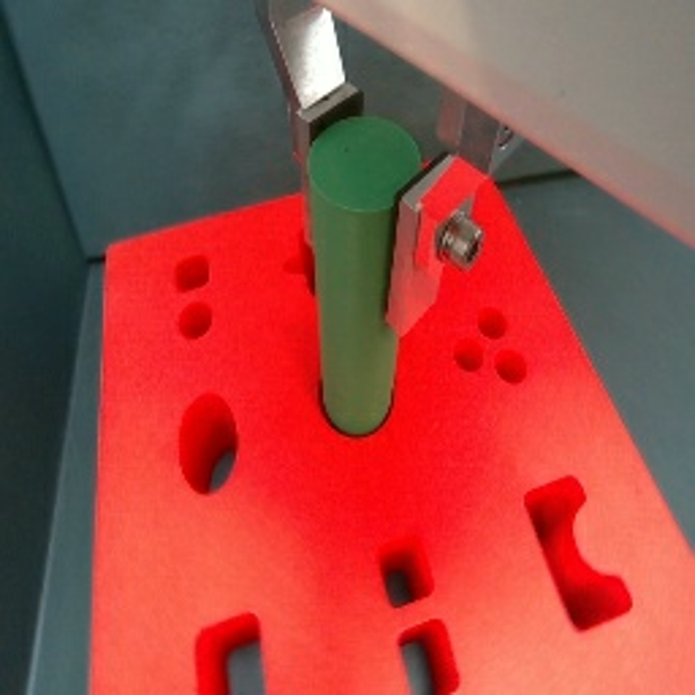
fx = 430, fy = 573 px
Q: At what distance from the camera does the spot at (x=411, y=166) appear? Reply in plain English.
A: About 11.9 centimetres.
Q: Can you tell if the spot at (x=337, y=492) is closer to the camera than the spot at (x=348, y=69)? Answer yes or no.
A: Yes
Q: Where along the depth axis is the spot at (x=655, y=346), counting from the camera? Reply in plain English.
A: The spot at (x=655, y=346) sits about 26.6 centimetres away.
